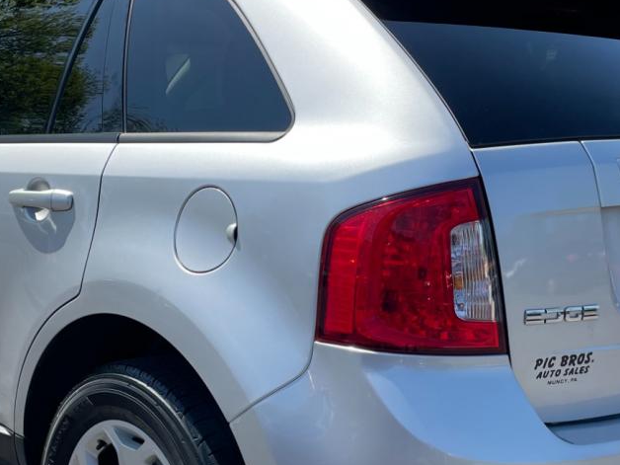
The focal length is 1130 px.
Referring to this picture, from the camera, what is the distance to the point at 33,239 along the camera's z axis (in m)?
2.93

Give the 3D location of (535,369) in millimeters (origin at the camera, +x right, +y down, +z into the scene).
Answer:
(450, 275, 2256)

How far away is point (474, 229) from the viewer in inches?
87.6

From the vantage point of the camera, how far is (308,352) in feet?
7.27

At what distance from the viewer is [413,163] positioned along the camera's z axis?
2239 mm

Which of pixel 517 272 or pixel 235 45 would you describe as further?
pixel 235 45

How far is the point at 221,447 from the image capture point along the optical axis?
2360 millimetres

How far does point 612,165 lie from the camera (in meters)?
2.43

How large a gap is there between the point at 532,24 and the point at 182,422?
129 centimetres

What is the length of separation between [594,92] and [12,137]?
159cm

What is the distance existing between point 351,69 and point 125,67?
787 millimetres

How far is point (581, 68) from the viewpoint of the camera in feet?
8.99

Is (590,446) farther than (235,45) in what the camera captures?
No

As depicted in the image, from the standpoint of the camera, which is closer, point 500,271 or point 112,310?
point 500,271

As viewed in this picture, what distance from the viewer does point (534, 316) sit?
226 centimetres

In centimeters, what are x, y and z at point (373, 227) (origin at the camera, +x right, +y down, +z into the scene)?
(12, -1, 221)

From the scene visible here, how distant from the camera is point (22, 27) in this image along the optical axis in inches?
134

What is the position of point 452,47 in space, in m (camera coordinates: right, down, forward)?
(0.32, -0.41, 2.56)

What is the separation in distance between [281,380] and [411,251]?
1.19 ft

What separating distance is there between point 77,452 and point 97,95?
95cm

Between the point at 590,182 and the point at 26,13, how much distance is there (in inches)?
73.4
